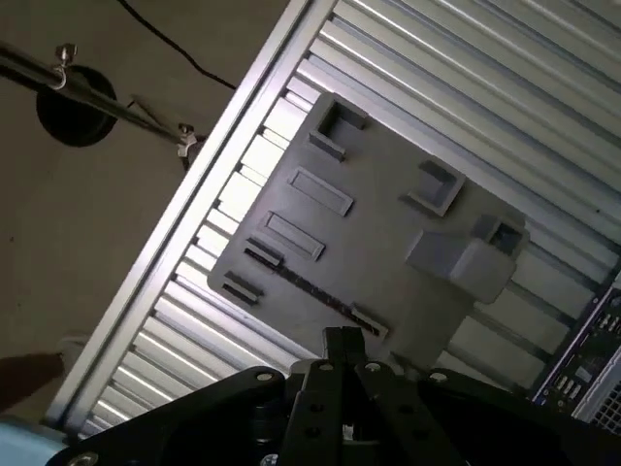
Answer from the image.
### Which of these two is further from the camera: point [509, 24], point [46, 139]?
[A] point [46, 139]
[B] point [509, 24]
[A] point [46, 139]

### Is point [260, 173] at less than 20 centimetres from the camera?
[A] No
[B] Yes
[A] No

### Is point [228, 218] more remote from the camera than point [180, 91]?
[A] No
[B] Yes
[A] No

